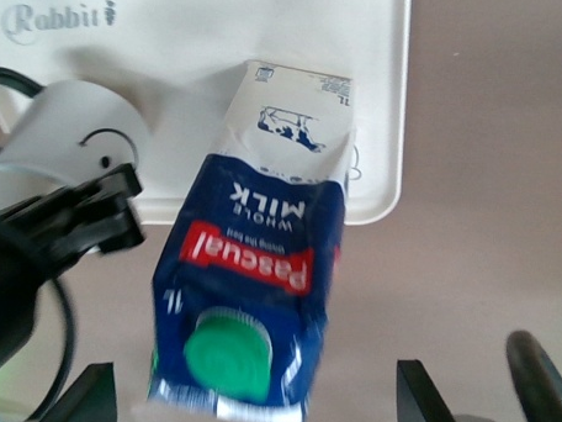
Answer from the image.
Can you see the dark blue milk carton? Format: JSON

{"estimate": true}

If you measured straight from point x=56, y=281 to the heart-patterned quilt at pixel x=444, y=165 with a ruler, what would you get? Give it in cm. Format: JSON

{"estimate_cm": null}

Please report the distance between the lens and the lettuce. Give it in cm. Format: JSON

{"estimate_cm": null}

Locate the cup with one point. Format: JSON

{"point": [64, 137]}

